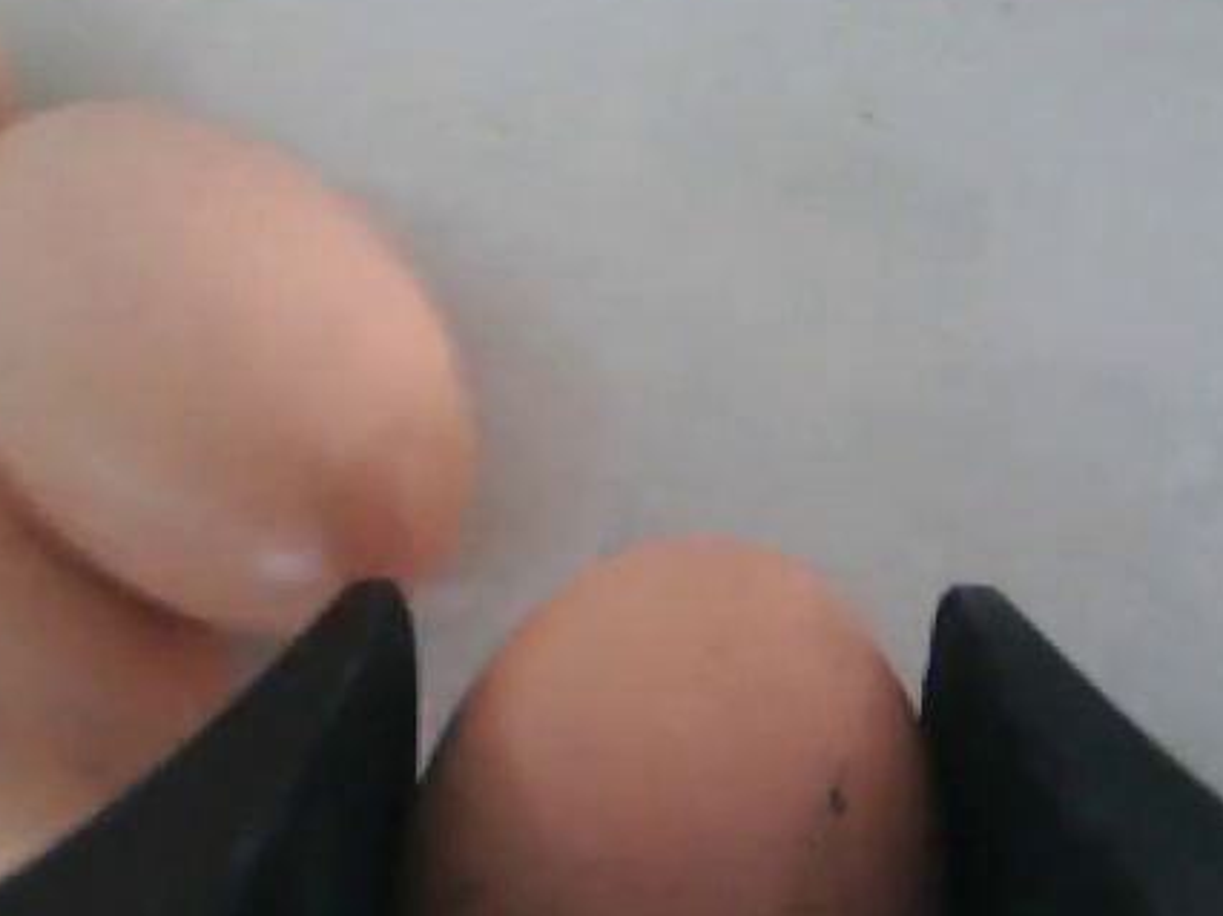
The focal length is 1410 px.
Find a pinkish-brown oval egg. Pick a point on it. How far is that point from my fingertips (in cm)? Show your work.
Where the fingertips would meet: at (678, 689), depth ≈ 12.0 cm
Pinkish-brown oval egg: at (202, 363), depth ≈ 12.8 cm
Ahead = object depth - fingertip depth = 12.8 - 12.0 = 0.8 cm
Right of the fingertips ≈ -4.3 cm
Down from the fingertips ≈ -2.7 cm
Straight-line distance = √(ahead² + right² + down²) = √(0.8² + (-4.3)² + (-2.7)²) = 5.1 cm
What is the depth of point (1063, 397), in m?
0.156
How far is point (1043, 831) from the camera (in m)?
0.089
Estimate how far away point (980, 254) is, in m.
0.159
